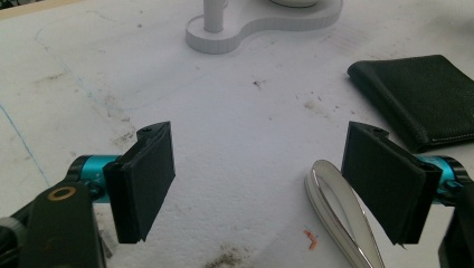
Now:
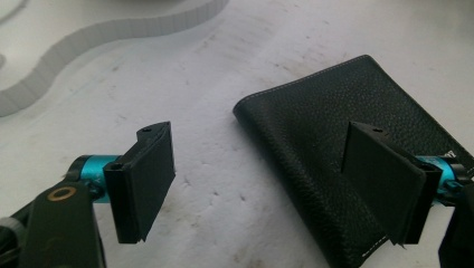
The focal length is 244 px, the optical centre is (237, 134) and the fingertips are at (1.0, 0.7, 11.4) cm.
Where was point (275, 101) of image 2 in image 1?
[378, 67]
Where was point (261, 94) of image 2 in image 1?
[368, 61]
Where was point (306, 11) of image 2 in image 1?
[393, 31]
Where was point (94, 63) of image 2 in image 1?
[260, 38]
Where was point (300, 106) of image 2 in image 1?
[393, 72]
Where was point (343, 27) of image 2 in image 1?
[421, 43]
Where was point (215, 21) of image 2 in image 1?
[330, 29]
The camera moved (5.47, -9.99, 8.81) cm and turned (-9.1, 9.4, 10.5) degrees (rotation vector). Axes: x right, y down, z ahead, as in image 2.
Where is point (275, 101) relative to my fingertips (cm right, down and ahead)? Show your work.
In image 1: (378, 67)
Lens distortion: small
Corrected for the turn = (378, 67) rotated by (9.1, -9.4, -10.5) degrees = (319, 9)
Disparity in y = 9 - 101 = -92 px
Pixels from centre = 9 - 134 = -125 px
Depth = (focal length * move down - pixels from centre * move ahead) / disparity = (244 * (-9.99) - (-125) * 8.81) / (-92) = (-2437.56 - (-1101.25)) / (-92) = -1336.31 / (-92) = 14.5 cm
Right of the camera = (x - centre x) * depth / focal length = (275 - 237) * 14.5 / 244 = 2.3 cm
Down from the camera = (y - centre y) * depth / focal length = (101 - 134) * 14.5 / 244 = -2.0 cm
Offset = (right, down, depth) - fingertips = (2.3, -2.0, 14.5) - (1.0, 0.7, 11.4) = (1.3, -2.7, 3.1) cm
Is that point where the fingertips would close? no
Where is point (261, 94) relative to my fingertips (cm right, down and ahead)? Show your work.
In image 1: (368, 61)
Lens distortion: small
Corrected for the turn = (368, 61) rotated by (9.1, -9.4, -10.5) degrees = (309, 3)
Disparity in y = 3 - 94 = -91 px
Pixels from centre = 3 - 134 = -131 px
Depth = (focal length * move down - pixels from centre * move ahead) / disparity = (244 * (-9.99) - (-131) * 8.81) / (-91) = (-2437.56 - (-1154.11)) / (-91) = -1283.45 / (-91) = 14.1 cm
Right of the camera = (x - centre x) * depth / focal length = (261 - 237) * 14.1 / 244 = 1.4 cm
Down from the camera = (y - centre y) * depth / focal length = (94 - 134) * 14.1 / 244 = -2.3 cm
Offset = (right, down, depth) - fingertips = (1.4, -2.3, 14.1) - (1.0, 0.7, 11.4) = (0.4, -3.0, 2.7) cm
Is that point where the fingertips would close? no
